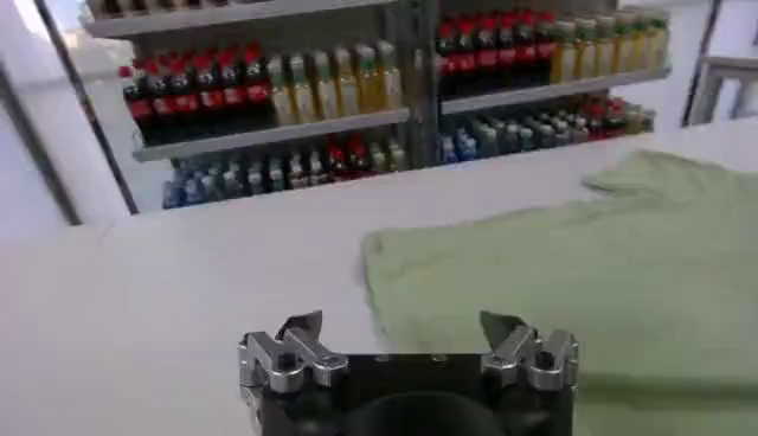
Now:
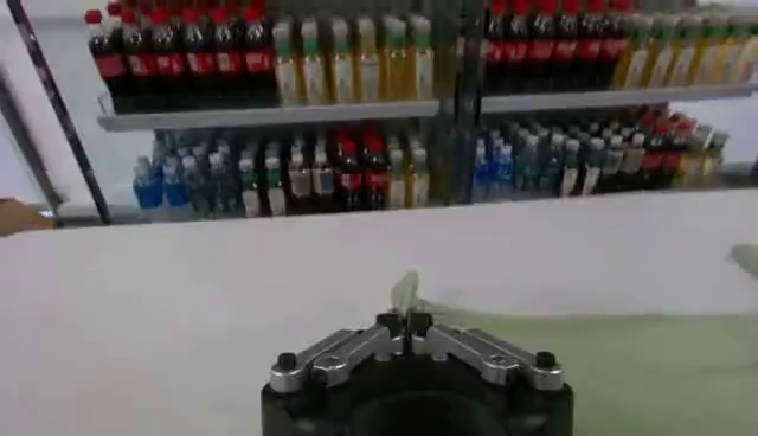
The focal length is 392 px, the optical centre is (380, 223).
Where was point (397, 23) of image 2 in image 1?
[367, 49]
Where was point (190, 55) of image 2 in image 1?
[202, 93]
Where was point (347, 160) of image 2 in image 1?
[338, 165]
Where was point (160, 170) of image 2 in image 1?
[183, 190]
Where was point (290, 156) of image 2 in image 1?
[290, 167]
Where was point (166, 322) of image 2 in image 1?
[240, 245]
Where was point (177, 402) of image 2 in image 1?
[257, 272]
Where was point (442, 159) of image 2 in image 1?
[418, 157]
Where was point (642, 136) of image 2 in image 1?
[583, 119]
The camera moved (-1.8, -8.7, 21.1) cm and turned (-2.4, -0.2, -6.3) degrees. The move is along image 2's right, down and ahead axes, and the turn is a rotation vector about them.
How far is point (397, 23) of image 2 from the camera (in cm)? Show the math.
In image 1: (367, 49)
Lens distortion: small
Corrected for the turn = (367, 49) rotated by (2.4, 0.2, 6.3) degrees = (389, 29)
Shift in x = 389 - 397 = -8 px, too small to triangulate
Estimated depth ~ 101.8 cm
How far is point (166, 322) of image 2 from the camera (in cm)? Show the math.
In image 1: (240, 245)
Lens distortion: small
Corrected for the turn = (240, 245) rotated by (2.4, 0.2, 6.3) degrees = (241, 213)
Shift in y = 213 - 322 = -109 px
Pixels from centre = 213 - 223 = -10 px
Depth = (focal length * move down - pixels from centre * move ahead) / shift = (392 * (-8.7) - (-10) * 21.1) / (-109) = (-3410.4 - (-211)) / (-109) = -3199.4 / (-109) = 29.4 cm
